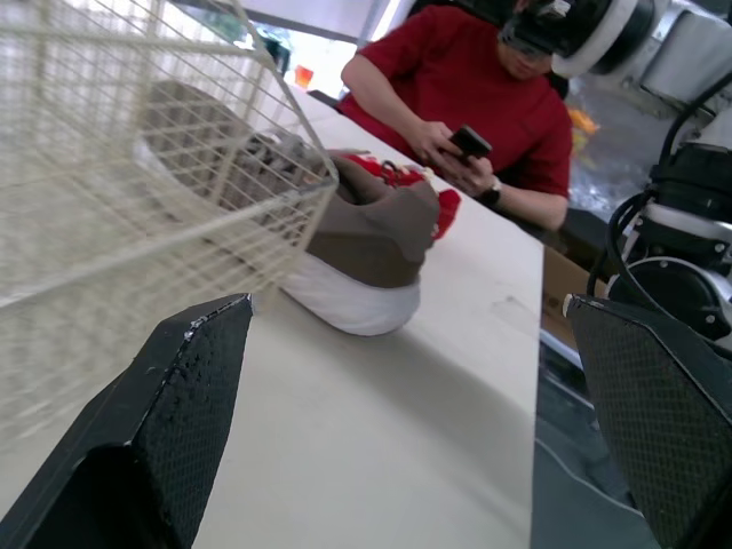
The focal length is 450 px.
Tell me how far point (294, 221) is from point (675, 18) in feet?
0.869

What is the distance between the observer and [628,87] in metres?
0.303

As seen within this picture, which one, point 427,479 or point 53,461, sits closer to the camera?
point 53,461

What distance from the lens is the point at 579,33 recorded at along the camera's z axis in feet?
0.906

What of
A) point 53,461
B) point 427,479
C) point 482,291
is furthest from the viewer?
point 482,291

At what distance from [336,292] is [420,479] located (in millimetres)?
125

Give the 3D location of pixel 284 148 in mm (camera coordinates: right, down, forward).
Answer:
(-49, -68, 250)

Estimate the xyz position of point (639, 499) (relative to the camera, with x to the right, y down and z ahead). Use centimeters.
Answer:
(4.5, 3.9, 7.5)

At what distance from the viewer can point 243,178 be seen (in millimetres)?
269

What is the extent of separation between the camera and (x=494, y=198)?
1.014 m

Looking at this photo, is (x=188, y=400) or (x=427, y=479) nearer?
(x=188, y=400)

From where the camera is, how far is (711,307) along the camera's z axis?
0.262 meters

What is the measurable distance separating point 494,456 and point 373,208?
17.7 cm

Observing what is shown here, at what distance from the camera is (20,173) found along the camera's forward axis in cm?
27.2

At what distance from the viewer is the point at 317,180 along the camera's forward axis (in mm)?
240

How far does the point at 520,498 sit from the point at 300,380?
15.2 cm

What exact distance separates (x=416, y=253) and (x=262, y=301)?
10.5 centimetres

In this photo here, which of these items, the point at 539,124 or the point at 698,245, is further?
the point at 539,124

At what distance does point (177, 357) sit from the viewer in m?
0.066

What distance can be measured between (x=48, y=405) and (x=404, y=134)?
0.840 metres

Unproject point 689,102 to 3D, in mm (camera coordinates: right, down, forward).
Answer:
(201, -106, 283)

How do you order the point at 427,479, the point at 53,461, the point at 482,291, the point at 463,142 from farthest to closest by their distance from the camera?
the point at 463,142, the point at 482,291, the point at 427,479, the point at 53,461

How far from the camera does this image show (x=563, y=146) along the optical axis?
1110 mm
